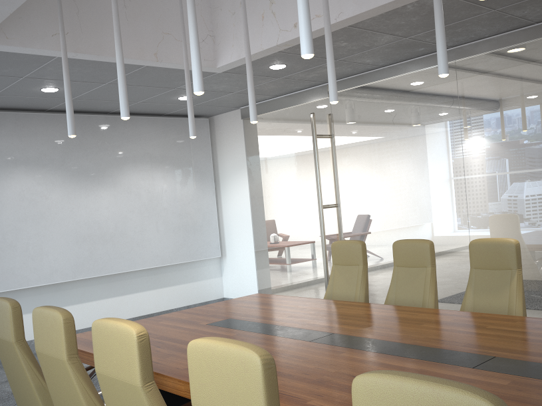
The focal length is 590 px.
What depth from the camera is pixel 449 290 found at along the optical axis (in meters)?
7.29

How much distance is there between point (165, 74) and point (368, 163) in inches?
116

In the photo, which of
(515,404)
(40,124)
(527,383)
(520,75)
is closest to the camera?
(515,404)

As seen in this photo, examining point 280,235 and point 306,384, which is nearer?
point 306,384

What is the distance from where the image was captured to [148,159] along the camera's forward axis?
9.65 m

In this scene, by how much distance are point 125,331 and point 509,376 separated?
6.26 feet

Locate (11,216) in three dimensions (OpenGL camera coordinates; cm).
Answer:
(-359, -19, -815)

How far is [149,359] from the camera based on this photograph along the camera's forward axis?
253cm

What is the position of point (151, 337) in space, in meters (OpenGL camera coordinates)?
(-0.95, -1.06, -4.63)

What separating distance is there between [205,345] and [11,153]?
23.2 feet

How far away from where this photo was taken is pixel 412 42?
6.62m

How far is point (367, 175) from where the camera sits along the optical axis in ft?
26.6

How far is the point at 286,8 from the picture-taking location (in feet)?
19.7

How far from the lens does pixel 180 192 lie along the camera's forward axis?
1003 centimetres

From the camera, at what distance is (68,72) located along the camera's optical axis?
17.6 ft

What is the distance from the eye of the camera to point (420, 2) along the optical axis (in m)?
5.21

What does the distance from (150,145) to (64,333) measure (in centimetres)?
688

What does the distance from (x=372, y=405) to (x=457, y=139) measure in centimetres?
601

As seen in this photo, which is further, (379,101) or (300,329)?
(379,101)

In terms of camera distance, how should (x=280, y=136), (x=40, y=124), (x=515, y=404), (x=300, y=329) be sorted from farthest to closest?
1. (x=280, y=136)
2. (x=40, y=124)
3. (x=300, y=329)
4. (x=515, y=404)

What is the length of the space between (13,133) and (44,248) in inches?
65.7

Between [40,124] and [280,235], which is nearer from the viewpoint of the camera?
[40,124]

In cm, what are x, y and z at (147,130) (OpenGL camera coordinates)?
(-201, 119, -967)
